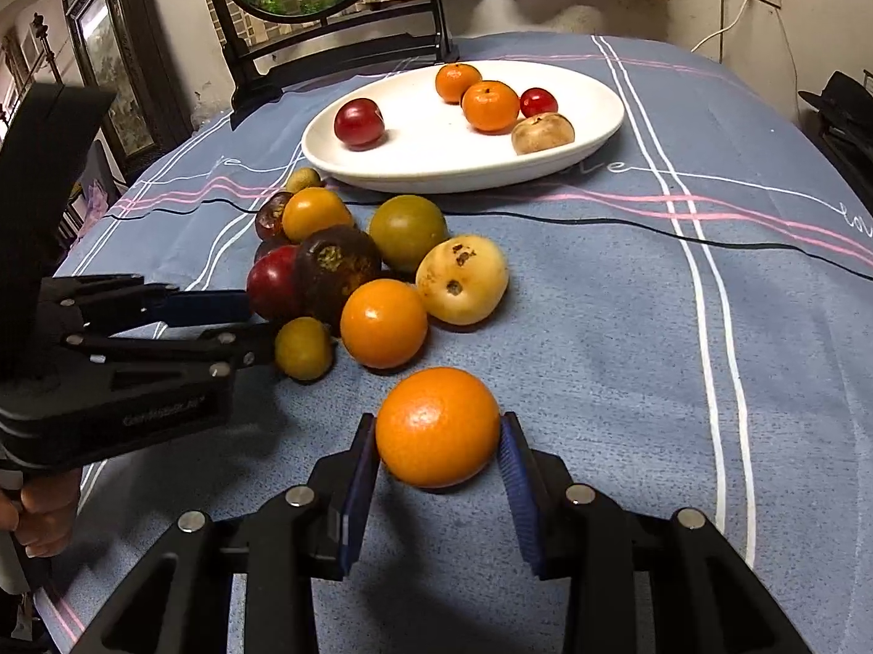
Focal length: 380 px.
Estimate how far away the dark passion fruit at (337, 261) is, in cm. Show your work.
Real span ≈ 4.3 cm
Opposite edges: (303, 309), (360, 231)
Span in pixels = √((360 - 303)² + (309 - 231)²) = 97 px
Depth = focal length · real span / span in pixels = 380 · 4.3 / 97 = 16.8 cm
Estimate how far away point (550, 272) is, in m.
0.170
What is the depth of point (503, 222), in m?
0.196
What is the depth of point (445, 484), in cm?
10.4
